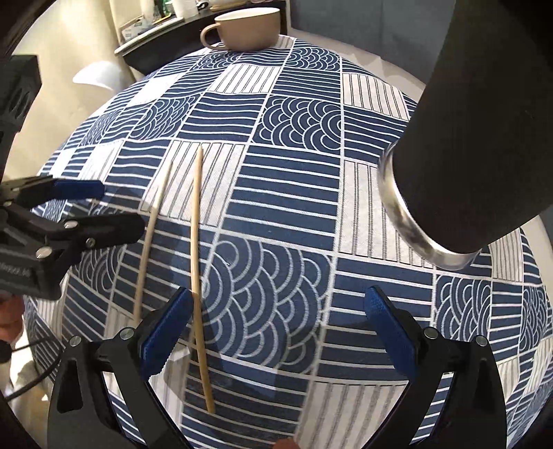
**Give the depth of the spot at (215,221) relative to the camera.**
about 13.6 centimeters

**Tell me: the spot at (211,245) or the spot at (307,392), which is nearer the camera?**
the spot at (307,392)

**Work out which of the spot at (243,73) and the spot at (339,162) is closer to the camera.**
the spot at (339,162)

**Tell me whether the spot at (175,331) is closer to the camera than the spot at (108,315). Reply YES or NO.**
YES

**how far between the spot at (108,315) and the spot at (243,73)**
about 28.9 centimeters

